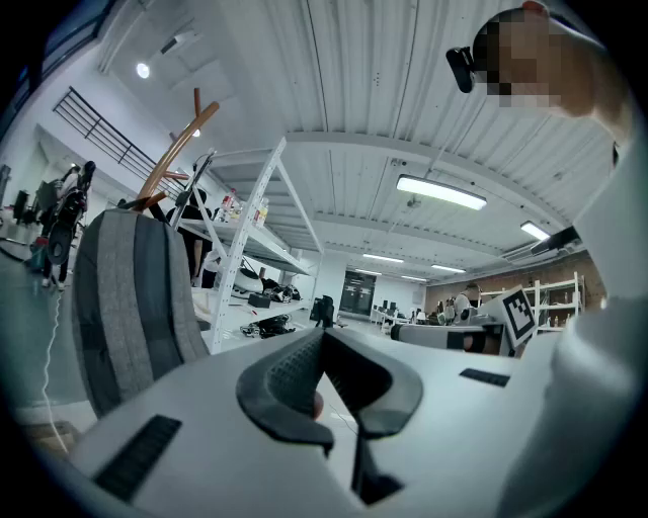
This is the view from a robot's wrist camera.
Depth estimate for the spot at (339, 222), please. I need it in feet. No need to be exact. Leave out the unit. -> 11
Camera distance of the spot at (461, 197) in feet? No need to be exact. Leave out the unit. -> 5
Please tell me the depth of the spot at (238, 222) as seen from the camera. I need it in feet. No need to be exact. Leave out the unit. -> 2
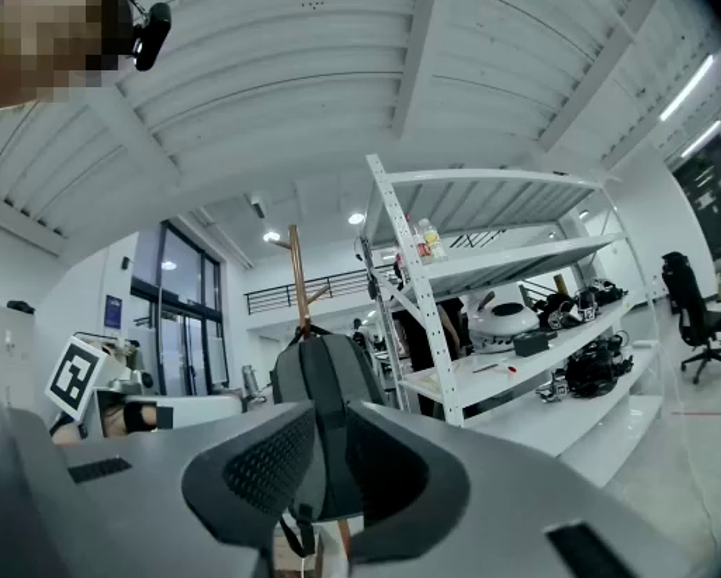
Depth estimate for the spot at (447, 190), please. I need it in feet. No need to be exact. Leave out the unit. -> 3
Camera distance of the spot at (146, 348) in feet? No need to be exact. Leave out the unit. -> 8
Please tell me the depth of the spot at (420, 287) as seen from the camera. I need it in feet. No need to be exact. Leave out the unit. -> 2
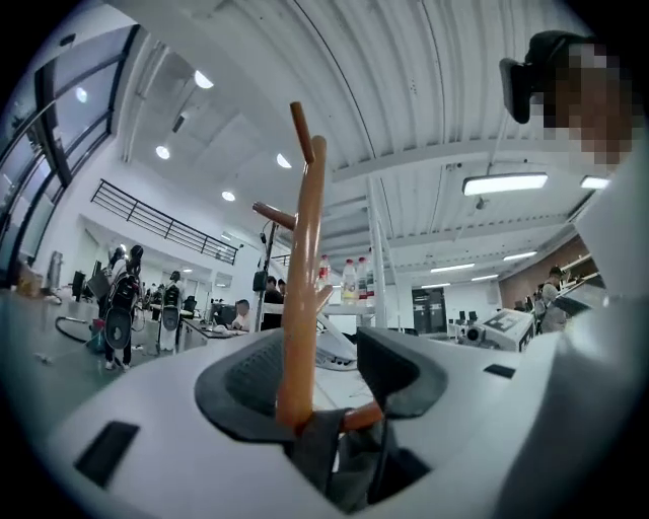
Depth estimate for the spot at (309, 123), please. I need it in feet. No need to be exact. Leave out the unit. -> 4
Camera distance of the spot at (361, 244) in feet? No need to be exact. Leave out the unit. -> 3
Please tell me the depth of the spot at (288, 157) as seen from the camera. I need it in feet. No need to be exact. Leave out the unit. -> 4
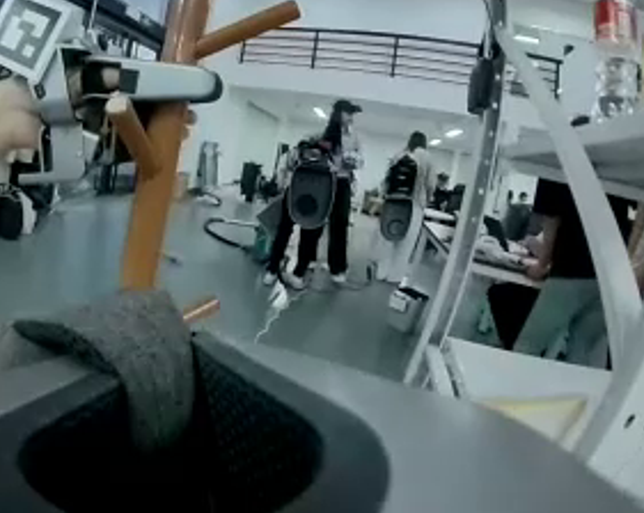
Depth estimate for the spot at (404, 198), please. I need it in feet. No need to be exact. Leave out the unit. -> 11
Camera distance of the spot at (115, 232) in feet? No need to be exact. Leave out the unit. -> 10
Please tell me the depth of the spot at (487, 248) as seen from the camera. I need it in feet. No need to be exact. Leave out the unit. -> 7
